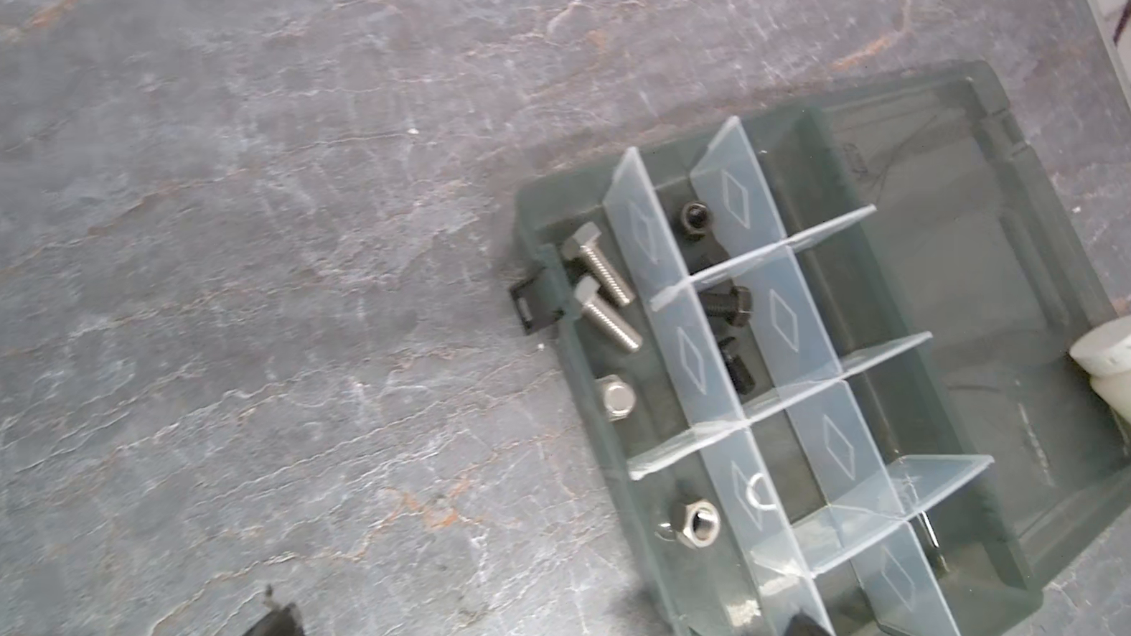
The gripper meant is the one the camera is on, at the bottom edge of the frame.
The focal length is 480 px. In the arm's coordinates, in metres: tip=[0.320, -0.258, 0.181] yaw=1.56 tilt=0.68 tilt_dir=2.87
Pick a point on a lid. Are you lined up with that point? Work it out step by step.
Lid: at (1099, 346)
Where the gripper would land if lowered vertically: (471, 524)
Error right in the picture ≈ 0.406 m
Error up in the picture ≈ 0.098 m
Picture right, in the arm's axes = (cos(yaw), sin(yaw)) = (cos(1.56), sin(1.56)) = (0.011, 1.000)
Picture up, in the arm's axes = (-sin(yaw), cos(yaw)) = (-1.000, 0.011)
Move = error right × picture right + error up × picture up = 0.406 × (0.011, 1.000) + 0.098 × (-1.000, 0.011) = (-0.094, 0.407) m
New position = tip + move = (0.320, -0.258) + (-0.094, 0.407) = (0.226, 0.149) m
Distance to move = √((-0.094)² + 0.407²) = 0.418 m
Lined up (within 0.02 m)? 0.418 ≥ 0.02, so no
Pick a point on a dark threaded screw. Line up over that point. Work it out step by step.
Dark threaded screw: at (731, 307)
Where the gripper would land if lowered vertically: (471, 524)
Error right in the picture ≈ 0.146 m
Error up in the picture ≈ 0.113 m
Picture right, in the arm's axes = (cos(yaw), sin(yaw)) = (cos(1.56), sin(1.56)) = (0.011, 1.000)
Picture up, in the arm's axes = (-sin(yaw), cos(yaw)) = (-1.000, 0.011)
Move = error right × picture right + error up × picture up = 0.146 × (0.011, 1.000) + 0.113 × (-1.000, 0.011) = (-0.111, 0.147) m
New position = tip + move = (0.320, -0.258) + (-0.111, 0.147) = (0.209, -0.111) m
Distance to move = √((-0.111)² + 0.147²) = 0.184 m
Lined up to begin with (within 0.02 m)? 0.184 ≥ 0.02, so no
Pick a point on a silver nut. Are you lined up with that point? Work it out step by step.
Silver nut: at (697, 517)
Where the gripper would land if lowered vertically: (471, 524)
Error right in the picture ≈ 0.125 m
Error up in the picture ≈ 0.001 m
Picture right, in the arm's axes = (cos(yaw), sin(yaw)) = (cos(1.56), sin(1.56)) = (0.011, 1.000)
Picture up, in the arm's axes = (-sin(yaw), cos(yaw)) = (-1.000, 0.011)
Move = error right × picture right + error up × picture up = 0.125 × (0.011, 1.000) + 0.001 × (-1.000, 0.011) = (0.000, 0.125) m
New position = tip + move = (0.320, -0.258) + (0.000, 0.125) = (0.320, -0.133) m
Distance to move = √(0.000² + 0.125²) = 0.125 m
Lined up (within 0.02 m)? 0.125 ≥ 0.02, so no
